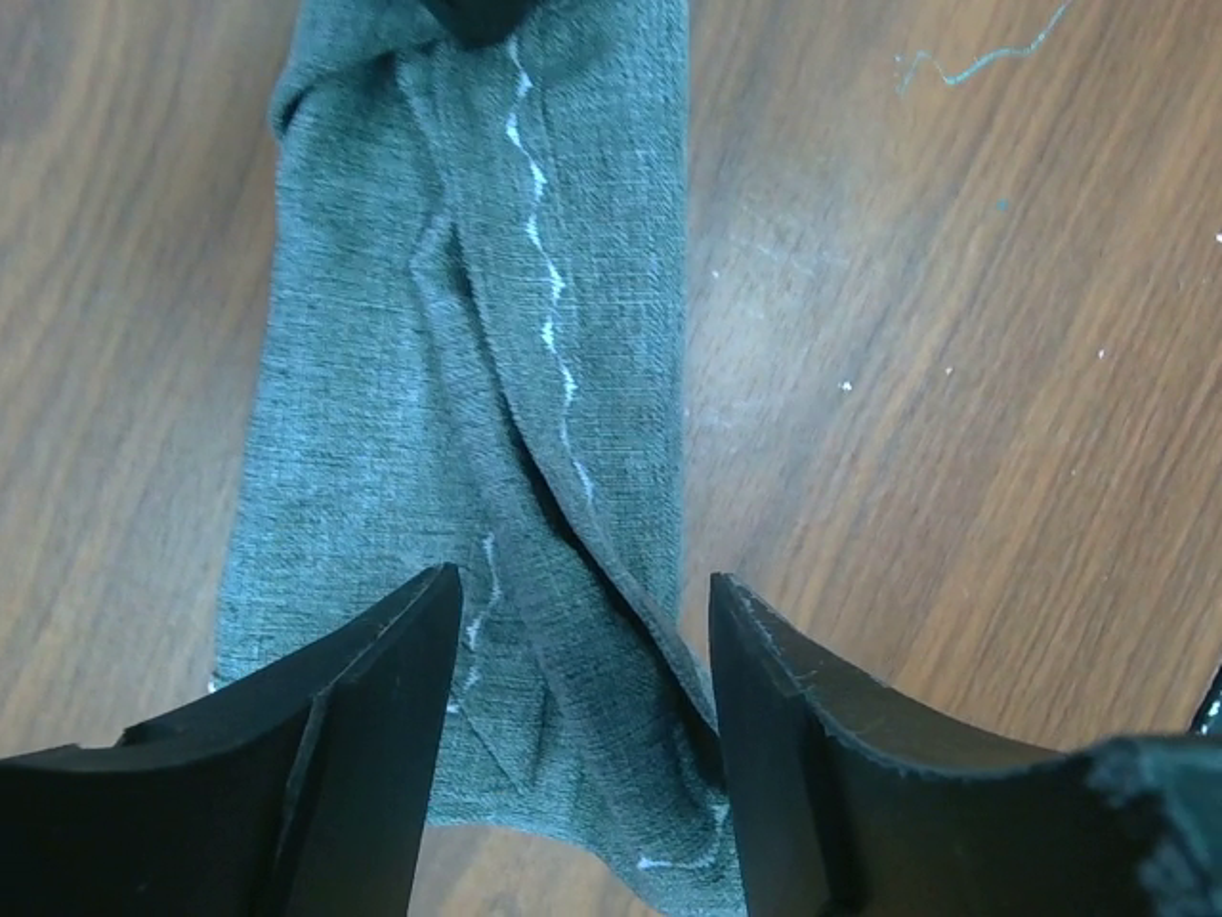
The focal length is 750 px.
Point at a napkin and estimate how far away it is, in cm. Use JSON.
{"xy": [478, 383], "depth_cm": 16.6}
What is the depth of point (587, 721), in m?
0.170
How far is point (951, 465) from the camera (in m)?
0.209
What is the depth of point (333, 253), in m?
0.165
